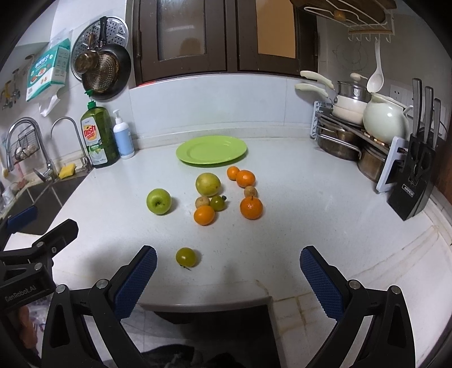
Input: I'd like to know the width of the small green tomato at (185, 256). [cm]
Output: 3.3 centimetres
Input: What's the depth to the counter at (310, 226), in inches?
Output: 11.5 inches
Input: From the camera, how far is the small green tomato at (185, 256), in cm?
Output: 22.7 centimetres
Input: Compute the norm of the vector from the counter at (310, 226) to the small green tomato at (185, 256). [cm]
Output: 22.2 centimetres
